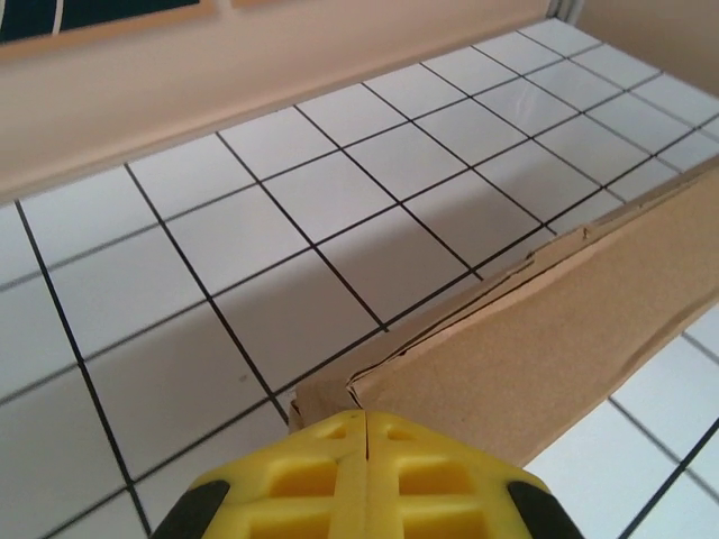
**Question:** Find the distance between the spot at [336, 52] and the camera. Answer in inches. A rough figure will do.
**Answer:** 22 in, roughly.

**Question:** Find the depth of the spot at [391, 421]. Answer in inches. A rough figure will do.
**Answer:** Approximately 3 in.

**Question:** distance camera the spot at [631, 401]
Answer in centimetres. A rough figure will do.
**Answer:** 32 cm from the camera.

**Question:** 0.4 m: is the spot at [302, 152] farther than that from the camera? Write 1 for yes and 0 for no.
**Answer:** 1

